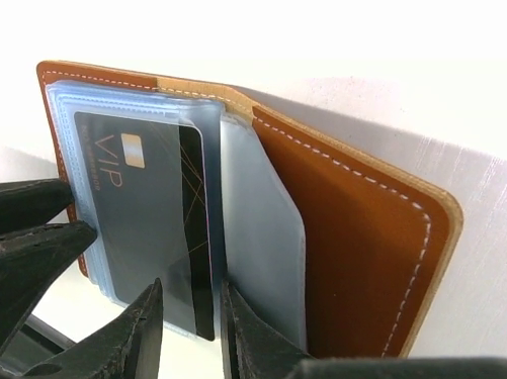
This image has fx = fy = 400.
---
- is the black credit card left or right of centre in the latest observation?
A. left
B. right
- A.
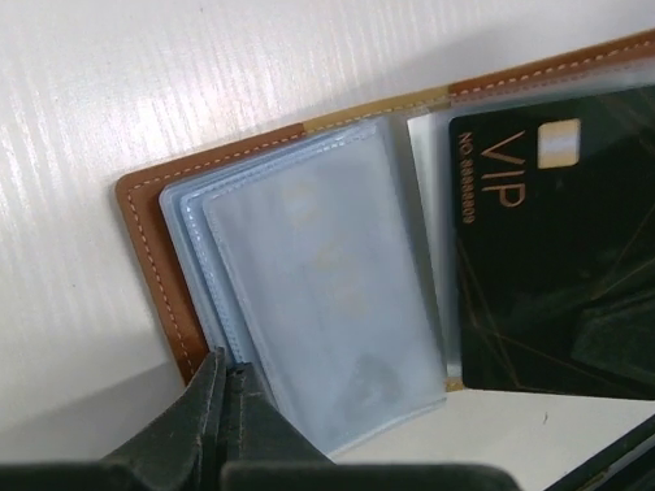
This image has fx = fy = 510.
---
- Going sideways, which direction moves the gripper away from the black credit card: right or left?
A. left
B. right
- A.
